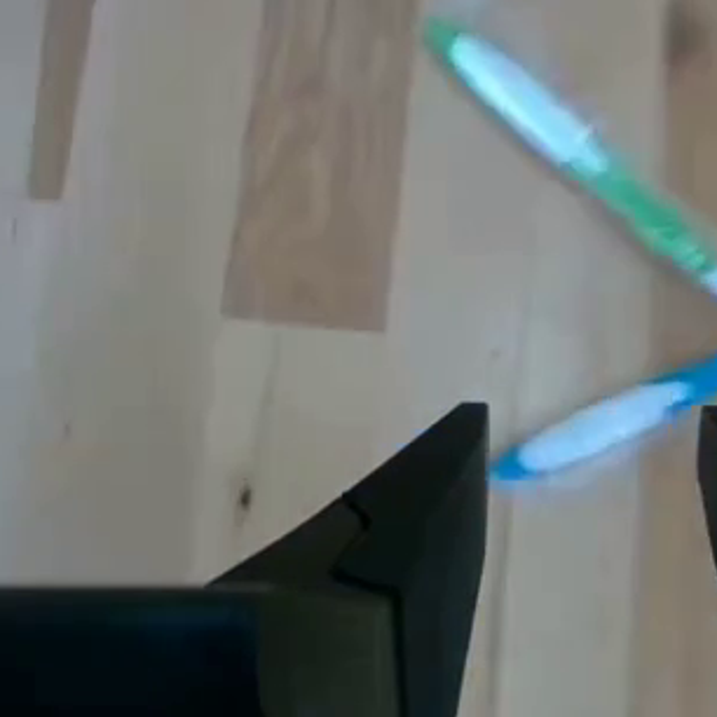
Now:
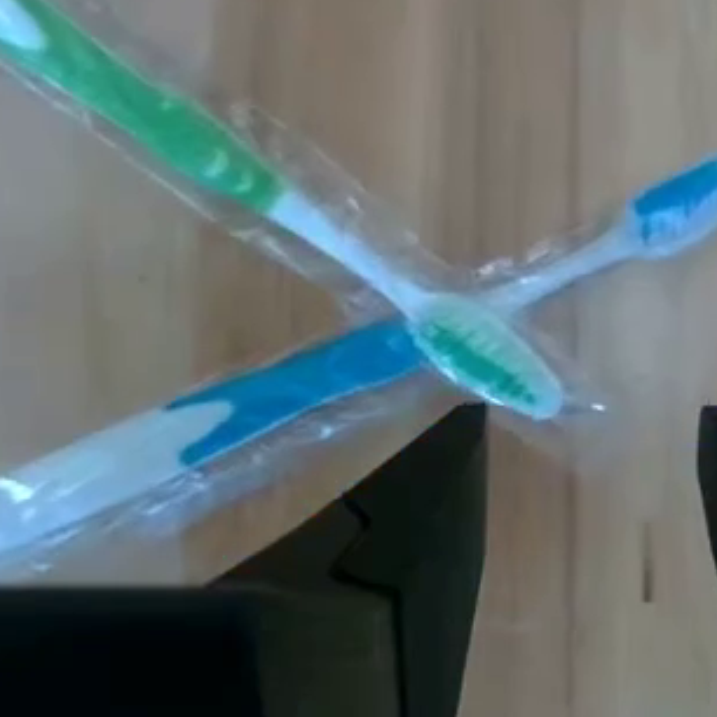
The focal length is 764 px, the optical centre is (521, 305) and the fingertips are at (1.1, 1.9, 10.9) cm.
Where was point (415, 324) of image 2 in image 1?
out of view
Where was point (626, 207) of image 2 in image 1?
out of view
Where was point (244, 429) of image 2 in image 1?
[701, 397]
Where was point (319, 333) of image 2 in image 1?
out of view
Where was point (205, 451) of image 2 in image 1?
[680, 409]
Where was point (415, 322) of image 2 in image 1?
out of view
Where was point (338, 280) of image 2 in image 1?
out of view
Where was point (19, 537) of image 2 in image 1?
[584, 453]
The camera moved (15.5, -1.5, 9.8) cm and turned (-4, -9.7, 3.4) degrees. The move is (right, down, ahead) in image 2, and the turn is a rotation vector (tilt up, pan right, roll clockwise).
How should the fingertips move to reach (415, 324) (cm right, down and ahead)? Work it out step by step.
Match in image 1: out of view, so can't triangulate
Estimated depth ~ 14.8 cm
Right of the camera = (x - centre x) * depth / focal length = (415 - 521) * 14.8 / 764 = -2.1 cm
Down from the camera = (y - centre y) * depth / focal length = (324 - 305) * 14.8 / 764 = 0.4 cm
From the fingertips = (right, down, depth) - fingertips = (-2.1, 0.4, 14.8) - (1.1, 1.9, 10.9) = (-3.2, -1.5, 3.9) cm
Between the fingers? no
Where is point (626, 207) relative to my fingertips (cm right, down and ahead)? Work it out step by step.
Match in image 1: out of view, so can't triangulate
Estimated depth ~ 16.3 cm
Right of the camera = (x - centre x) * depth / focal length = (626 - 521) * 16.3 / 764 = 2.2 cm
Down from the camera = (y - centre y) * depth / focal length = (207 - 305) * 16.3 / 764 = -2.1 cm
From the fingertips = (right, down, depth) - fingertips = (2.2, -2.1, 16.3) - (1.1, 1.9, 10.9) = (1.1, -4.0, 5.4) cm
Between the fingers? no
